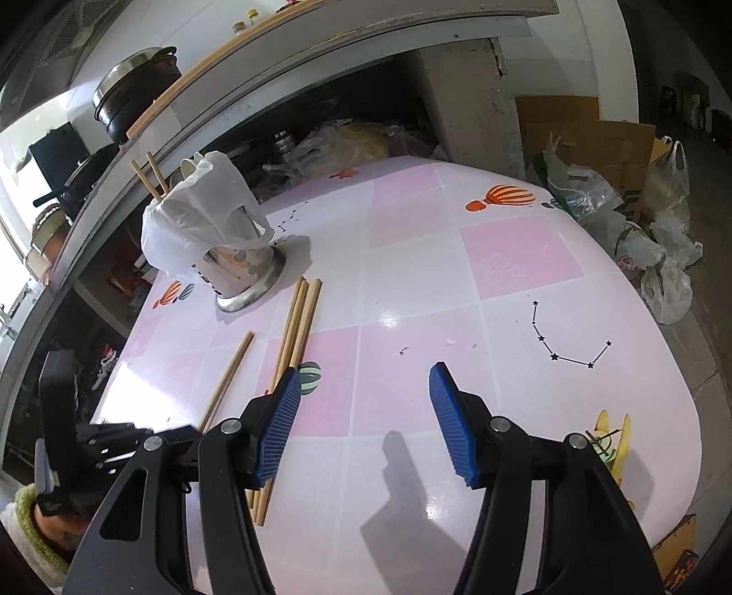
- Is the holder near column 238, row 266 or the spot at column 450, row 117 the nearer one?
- The holder near column 238, row 266 sits closer.
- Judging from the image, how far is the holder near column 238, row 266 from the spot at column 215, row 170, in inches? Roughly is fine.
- Close to 4 inches.
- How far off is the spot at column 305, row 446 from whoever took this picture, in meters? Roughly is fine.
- It's 0.18 meters away.
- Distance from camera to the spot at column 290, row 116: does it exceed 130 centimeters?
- no
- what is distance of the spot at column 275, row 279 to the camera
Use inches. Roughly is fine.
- It's roughly 13 inches from the lens.
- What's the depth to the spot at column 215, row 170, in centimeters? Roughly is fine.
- 23 centimeters, roughly.
